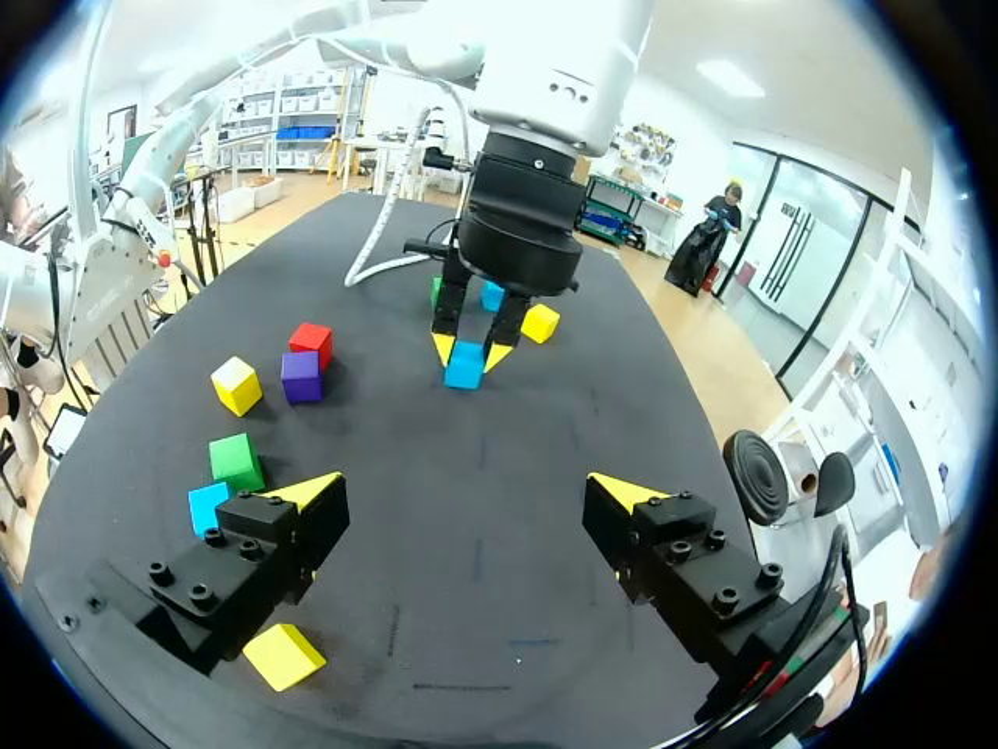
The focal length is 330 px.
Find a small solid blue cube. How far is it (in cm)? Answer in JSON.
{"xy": [465, 367], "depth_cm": 28.7}
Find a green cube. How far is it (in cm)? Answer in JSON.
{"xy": [234, 456], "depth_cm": 16.3}
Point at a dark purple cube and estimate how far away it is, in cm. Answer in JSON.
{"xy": [300, 365], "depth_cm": 23.3}
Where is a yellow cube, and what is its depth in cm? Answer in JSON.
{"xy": [237, 383], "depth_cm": 20.1}
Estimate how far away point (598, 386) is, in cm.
34.9
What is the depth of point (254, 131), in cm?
307.6
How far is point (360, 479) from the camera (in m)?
0.211
